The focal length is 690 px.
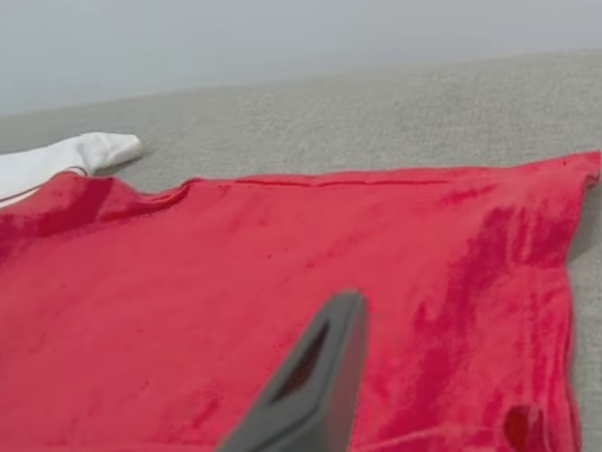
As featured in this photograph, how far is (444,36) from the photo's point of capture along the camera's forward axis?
2.043 ft

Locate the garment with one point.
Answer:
[89, 335]

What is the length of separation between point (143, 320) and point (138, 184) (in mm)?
121

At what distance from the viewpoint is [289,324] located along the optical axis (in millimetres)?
260

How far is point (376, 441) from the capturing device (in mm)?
202

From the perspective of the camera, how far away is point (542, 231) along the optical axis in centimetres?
23.8

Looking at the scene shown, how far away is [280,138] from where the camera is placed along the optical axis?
15.57 inches

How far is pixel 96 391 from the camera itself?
267 mm

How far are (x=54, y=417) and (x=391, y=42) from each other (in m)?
0.480

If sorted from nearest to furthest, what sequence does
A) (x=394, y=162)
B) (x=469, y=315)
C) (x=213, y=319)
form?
(x=469, y=315), (x=213, y=319), (x=394, y=162)

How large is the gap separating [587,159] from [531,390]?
0.376 feet

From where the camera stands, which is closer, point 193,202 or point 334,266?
point 334,266

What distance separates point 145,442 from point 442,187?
0.155 meters

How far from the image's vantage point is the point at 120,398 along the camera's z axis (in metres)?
0.260

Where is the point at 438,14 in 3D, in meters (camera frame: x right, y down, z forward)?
(0.123, -0.192, 0.613)

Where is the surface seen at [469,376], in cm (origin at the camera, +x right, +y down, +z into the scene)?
(5.3, 4.9, 21.3)

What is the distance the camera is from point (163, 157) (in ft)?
1.373

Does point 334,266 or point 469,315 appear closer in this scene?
point 469,315
